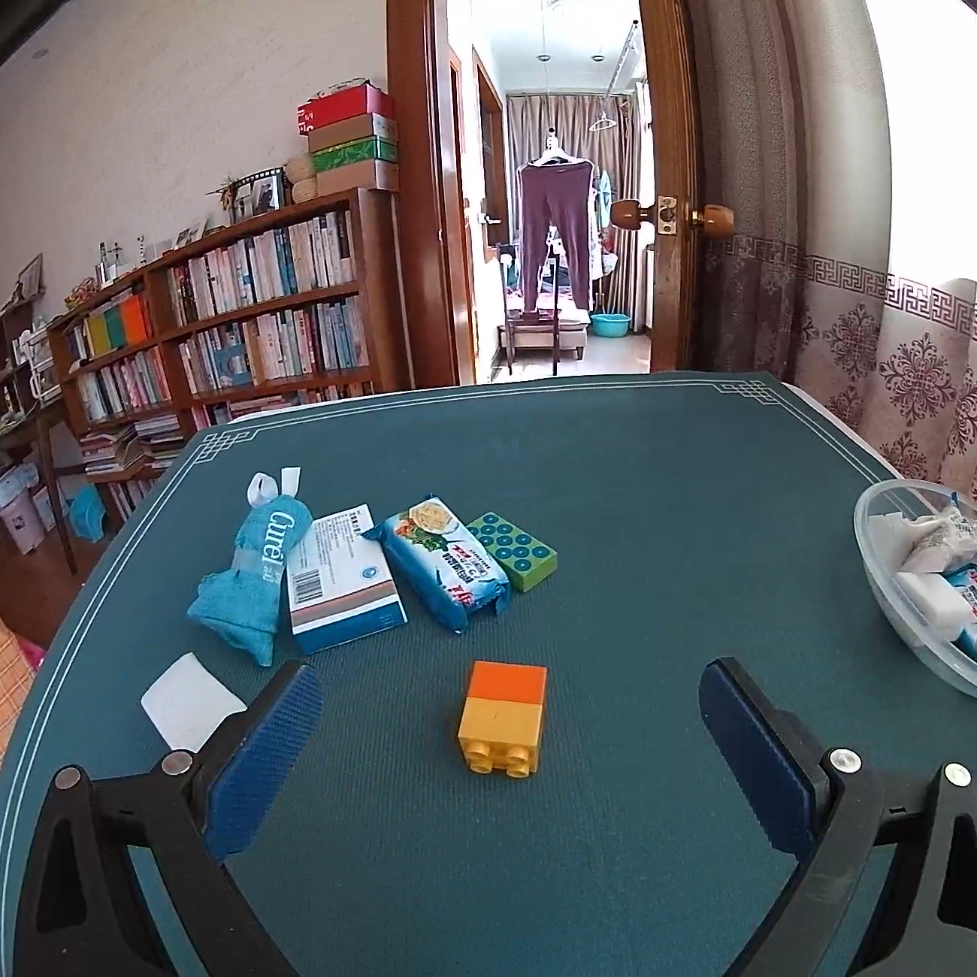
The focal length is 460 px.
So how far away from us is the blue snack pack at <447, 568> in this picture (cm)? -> 25.4 cm
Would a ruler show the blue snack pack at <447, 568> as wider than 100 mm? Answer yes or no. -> No
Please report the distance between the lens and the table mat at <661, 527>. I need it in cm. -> 31.4 cm
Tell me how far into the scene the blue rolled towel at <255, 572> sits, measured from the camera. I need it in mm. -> 232 mm
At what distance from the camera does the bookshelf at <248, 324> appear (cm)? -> 111.7 cm
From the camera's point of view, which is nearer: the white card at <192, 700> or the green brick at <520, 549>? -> The white card
